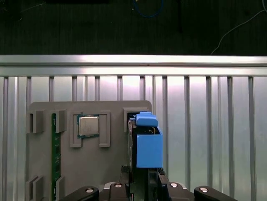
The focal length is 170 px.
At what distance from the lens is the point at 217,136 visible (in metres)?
0.29

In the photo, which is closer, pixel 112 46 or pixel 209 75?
pixel 209 75

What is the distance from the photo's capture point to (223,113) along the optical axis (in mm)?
295

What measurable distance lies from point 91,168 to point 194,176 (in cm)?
18.1

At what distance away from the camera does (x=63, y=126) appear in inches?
10.58

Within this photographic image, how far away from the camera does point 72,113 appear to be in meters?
0.27

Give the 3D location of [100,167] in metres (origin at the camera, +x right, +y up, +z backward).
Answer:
(-0.056, -0.109, -0.278)

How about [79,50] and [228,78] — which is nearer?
[228,78]

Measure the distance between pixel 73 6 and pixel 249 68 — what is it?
1.18 meters

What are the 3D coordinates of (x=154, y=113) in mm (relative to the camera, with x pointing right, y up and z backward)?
(36, -19, -289)

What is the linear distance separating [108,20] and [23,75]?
38.31 inches

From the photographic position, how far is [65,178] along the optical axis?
27.5cm

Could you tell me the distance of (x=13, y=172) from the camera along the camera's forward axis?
279 millimetres

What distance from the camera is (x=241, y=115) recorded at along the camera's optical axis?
0.968ft

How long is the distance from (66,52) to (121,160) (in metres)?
1.02

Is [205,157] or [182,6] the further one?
[182,6]

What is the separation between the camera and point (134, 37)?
1.12 metres

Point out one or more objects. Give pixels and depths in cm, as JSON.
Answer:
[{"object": "green memory stick", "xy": [53, 155], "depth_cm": 25.4}, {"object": "processor chip", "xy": [88, 126], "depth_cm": 26.9}]
